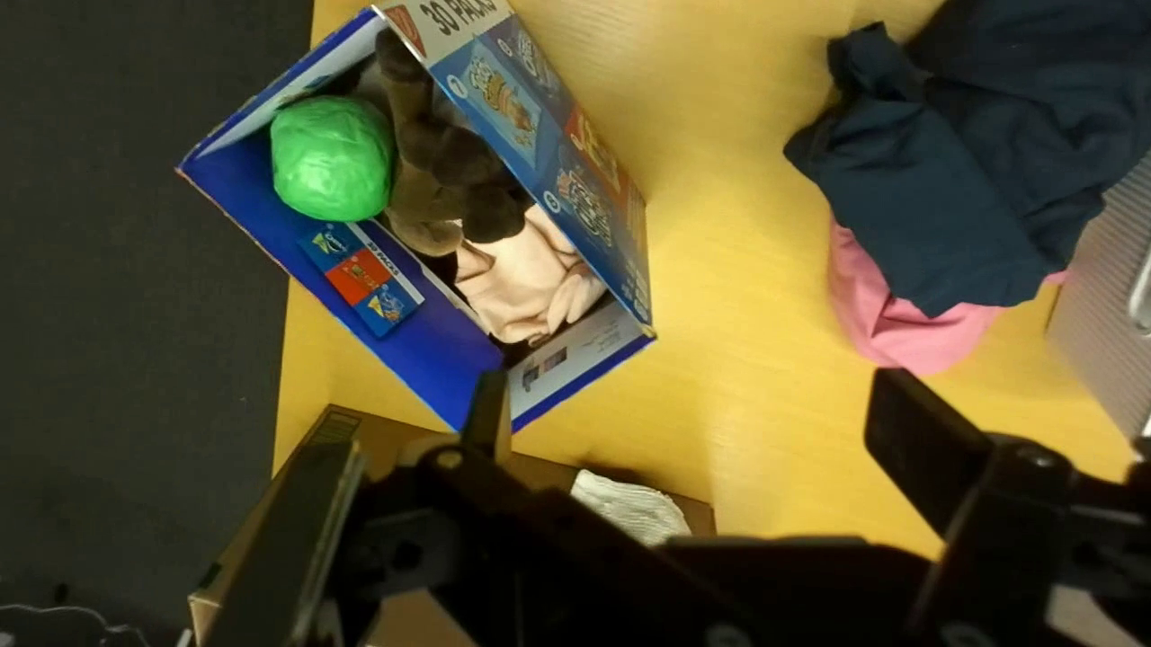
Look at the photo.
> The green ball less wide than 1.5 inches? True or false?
False.
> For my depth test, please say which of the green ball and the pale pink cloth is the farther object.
The pale pink cloth.
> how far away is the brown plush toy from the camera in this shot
About 13.7 inches.
